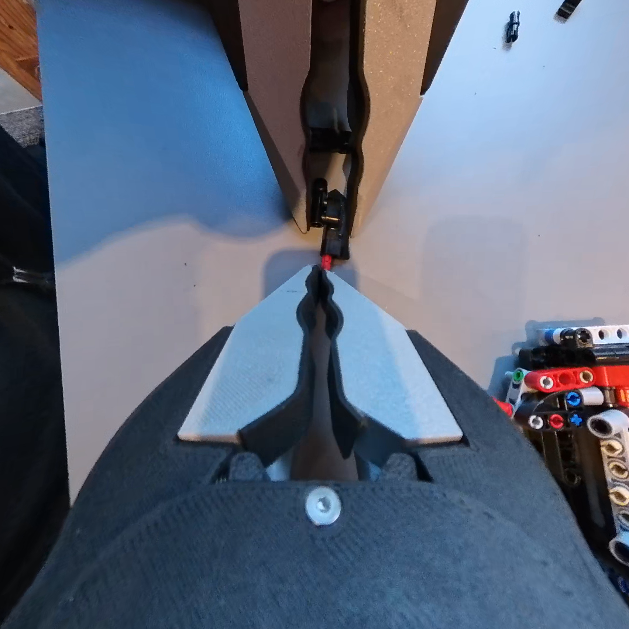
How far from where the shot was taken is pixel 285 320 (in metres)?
0.100

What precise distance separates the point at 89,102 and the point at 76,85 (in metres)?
0.015

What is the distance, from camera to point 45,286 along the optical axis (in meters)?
0.164

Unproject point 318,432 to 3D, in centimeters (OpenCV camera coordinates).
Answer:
(0.2, 5.7, 14.7)

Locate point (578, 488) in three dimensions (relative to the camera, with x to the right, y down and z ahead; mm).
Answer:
(111, 72, 125)

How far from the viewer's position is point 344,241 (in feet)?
0.494

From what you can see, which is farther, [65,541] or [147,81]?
[147,81]

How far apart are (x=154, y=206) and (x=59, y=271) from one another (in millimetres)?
60

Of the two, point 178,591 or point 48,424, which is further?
point 48,424

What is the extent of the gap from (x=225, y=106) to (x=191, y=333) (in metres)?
0.130

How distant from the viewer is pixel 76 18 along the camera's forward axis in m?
0.176

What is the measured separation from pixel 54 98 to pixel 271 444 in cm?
23.2

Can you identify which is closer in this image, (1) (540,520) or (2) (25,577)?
(1) (540,520)

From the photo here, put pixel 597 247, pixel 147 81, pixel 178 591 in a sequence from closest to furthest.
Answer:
1. pixel 178 591
2. pixel 597 247
3. pixel 147 81

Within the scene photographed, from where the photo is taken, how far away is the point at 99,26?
17.5 centimetres

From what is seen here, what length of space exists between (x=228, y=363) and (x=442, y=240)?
12.7 centimetres

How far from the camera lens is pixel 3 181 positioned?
0.159m

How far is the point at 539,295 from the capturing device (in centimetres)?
14.9

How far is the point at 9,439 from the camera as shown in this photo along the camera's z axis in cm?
14.9

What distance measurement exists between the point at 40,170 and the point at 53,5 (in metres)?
0.099

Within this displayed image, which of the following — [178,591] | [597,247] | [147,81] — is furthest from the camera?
[147,81]

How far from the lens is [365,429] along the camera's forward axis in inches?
2.72

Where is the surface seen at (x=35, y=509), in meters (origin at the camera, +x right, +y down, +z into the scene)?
(-0.142, 0.099, 0.160)
